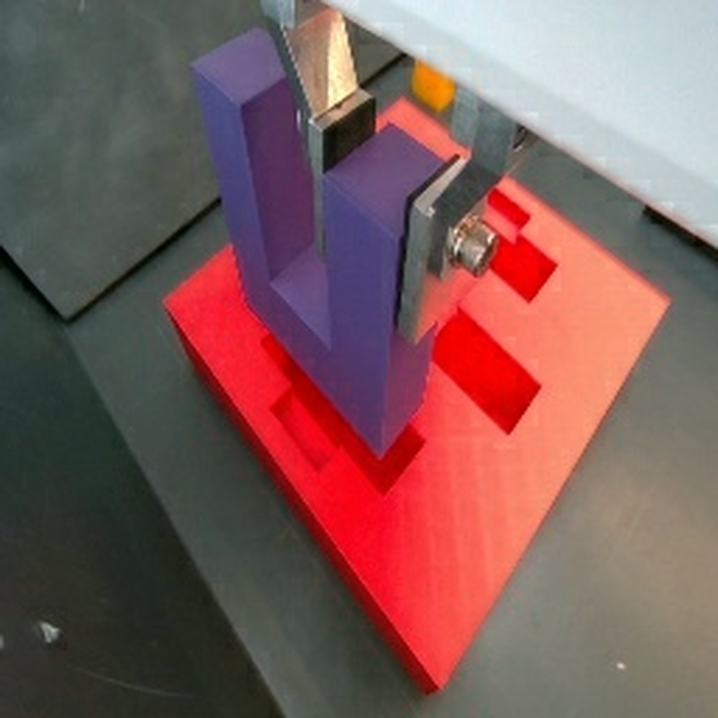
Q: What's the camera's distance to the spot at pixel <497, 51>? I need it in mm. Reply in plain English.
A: The spot at pixel <497, 51> is at a depth of 67 mm.
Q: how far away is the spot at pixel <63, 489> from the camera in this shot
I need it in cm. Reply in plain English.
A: Looking through the camera, the spot at pixel <63, 489> is about 21.1 cm away.
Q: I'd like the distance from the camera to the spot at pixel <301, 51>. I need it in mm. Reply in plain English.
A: From the lens, the spot at pixel <301, 51> is about 122 mm away.
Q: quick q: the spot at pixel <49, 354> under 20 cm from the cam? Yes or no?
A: No
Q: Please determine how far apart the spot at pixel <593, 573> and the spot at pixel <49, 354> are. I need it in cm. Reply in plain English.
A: Taking depth into account, the spot at pixel <593, 573> and the spot at pixel <49, 354> are 36.4 cm apart.
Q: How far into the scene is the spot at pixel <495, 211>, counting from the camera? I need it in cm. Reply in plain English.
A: The spot at pixel <495, 211> is at a depth of 32.9 cm.
